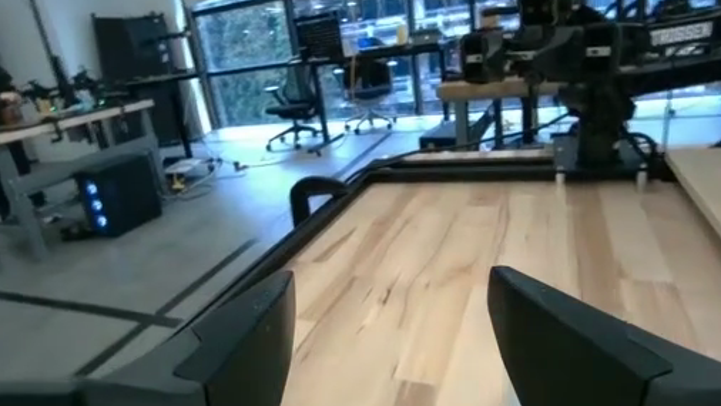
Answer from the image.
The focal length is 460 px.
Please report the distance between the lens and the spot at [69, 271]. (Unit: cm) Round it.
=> 271 cm
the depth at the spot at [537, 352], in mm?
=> 84 mm
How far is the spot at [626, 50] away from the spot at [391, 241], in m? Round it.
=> 0.42 m
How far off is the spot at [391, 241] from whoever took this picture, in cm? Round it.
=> 58 cm
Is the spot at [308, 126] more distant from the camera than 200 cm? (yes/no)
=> Yes
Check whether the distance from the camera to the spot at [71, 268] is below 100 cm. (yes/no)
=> No
